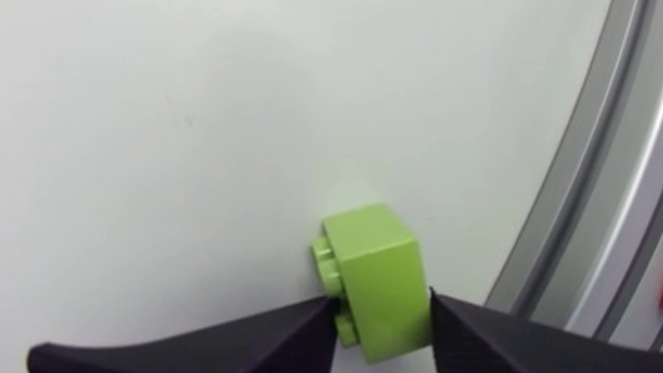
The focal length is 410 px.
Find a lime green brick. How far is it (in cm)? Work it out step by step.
Pixel: (366, 249)
Opposite edges: (332, 296), (421, 267)
Span in the image = sqrt((421 - 332)^2 + (296 - 267)^2) = 94 px
Real span: about 2.3 cm
Depth = focal length * real span / span in the image = 410 * 2.3 / 94 = 10.0 cm
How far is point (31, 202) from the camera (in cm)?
9.4
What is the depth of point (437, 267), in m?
0.135
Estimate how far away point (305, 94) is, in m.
0.111
